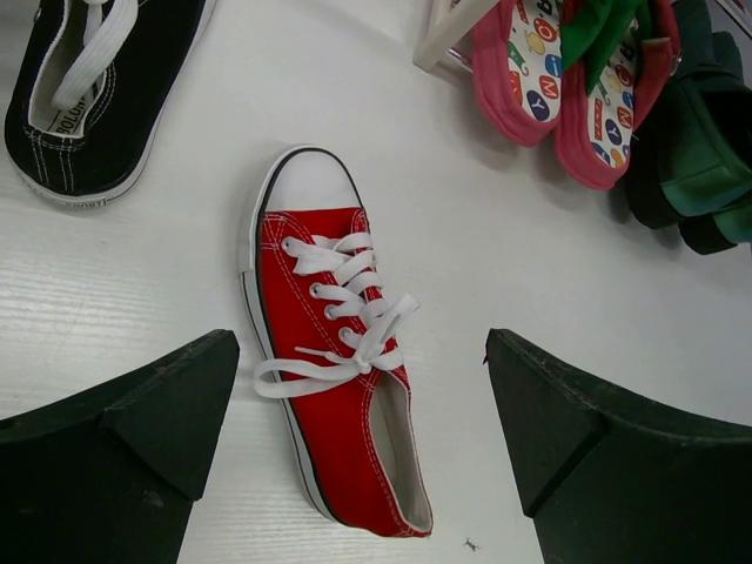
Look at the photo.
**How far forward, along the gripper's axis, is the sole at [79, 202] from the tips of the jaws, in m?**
0.113

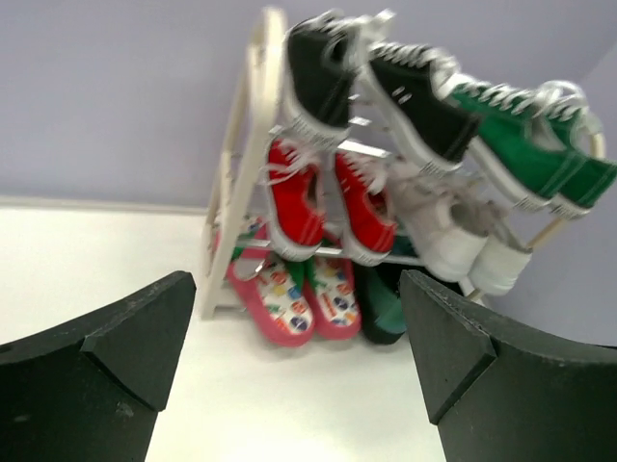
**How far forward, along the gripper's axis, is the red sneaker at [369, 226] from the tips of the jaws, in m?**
0.224

